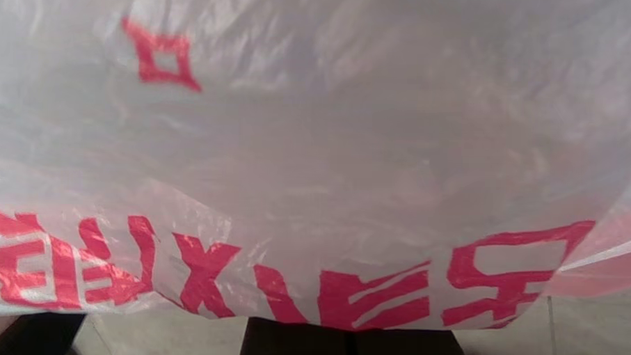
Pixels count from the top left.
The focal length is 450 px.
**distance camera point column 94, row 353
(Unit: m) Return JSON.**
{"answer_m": 0.697}

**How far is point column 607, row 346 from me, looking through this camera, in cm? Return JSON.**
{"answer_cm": 48.6}

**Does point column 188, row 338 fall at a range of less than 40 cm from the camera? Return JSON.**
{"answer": false}

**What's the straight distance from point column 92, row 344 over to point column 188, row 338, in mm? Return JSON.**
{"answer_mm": 186}

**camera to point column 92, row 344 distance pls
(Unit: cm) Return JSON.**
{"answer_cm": 68.7}

